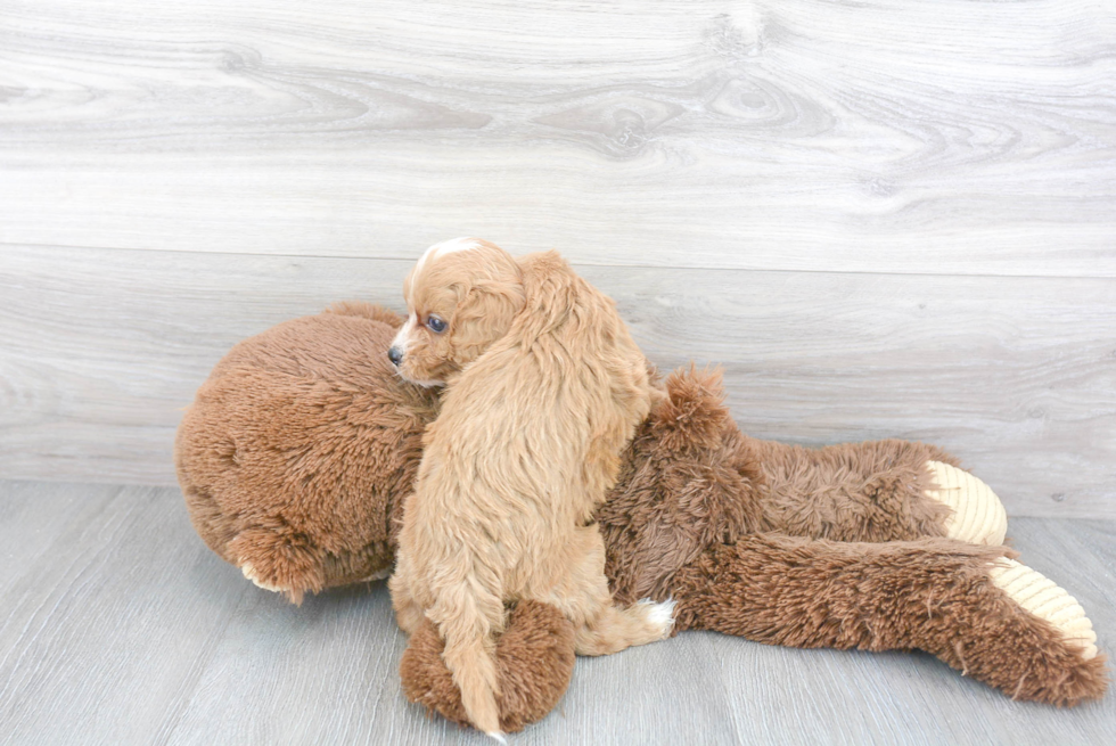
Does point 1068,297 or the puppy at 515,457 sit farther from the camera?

point 1068,297

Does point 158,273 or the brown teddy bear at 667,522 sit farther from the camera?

point 158,273

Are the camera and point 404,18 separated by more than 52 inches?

no

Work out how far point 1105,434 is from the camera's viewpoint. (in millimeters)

864 millimeters

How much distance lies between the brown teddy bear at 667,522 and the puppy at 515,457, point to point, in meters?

0.142 meters

